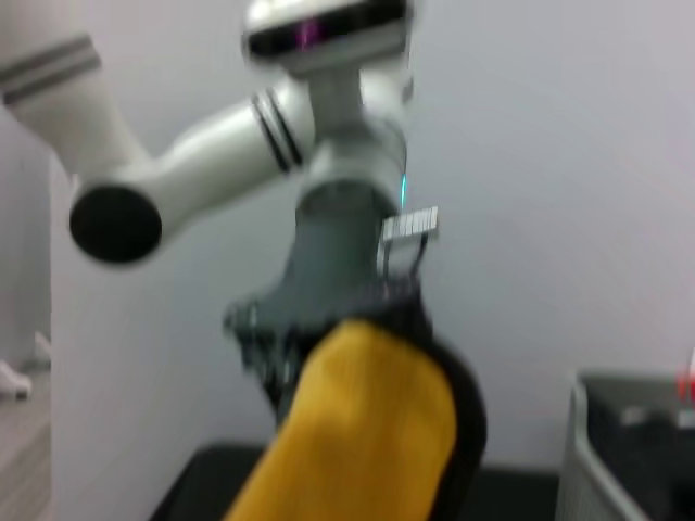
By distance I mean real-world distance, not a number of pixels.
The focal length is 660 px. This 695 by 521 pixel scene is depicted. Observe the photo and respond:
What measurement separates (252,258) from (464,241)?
252mm

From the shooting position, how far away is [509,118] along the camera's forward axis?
752 millimetres

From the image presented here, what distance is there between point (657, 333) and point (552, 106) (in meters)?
0.318

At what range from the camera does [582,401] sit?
56.4 cm

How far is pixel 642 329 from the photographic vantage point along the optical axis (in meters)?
0.829

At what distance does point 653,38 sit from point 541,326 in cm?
35.4

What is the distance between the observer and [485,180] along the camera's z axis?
2.513ft

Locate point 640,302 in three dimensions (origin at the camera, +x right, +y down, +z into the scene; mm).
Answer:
(352, 50, 819)

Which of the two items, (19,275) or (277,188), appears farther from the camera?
(19,275)

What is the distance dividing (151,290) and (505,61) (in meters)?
0.484

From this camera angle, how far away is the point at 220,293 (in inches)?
30.83

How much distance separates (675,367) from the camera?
839mm

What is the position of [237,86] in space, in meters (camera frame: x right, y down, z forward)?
(-0.128, -0.192, 0.720)

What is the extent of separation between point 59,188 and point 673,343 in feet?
2.515

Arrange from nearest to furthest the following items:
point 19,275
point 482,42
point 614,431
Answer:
point 614,431
point 482,42
point 19,275

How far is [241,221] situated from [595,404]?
1.395 ft

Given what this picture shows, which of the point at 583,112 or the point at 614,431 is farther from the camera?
the point at 583,112

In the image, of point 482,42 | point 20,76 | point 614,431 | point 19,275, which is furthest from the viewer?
point 19,275

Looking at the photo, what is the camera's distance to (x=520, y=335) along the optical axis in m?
0.815

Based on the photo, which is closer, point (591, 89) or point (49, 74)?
point (49, 74)

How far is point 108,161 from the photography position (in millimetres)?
481

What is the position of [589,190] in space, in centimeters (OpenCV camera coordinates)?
(27.6, -8.5, 78.0)

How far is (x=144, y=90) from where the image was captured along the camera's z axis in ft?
2.364
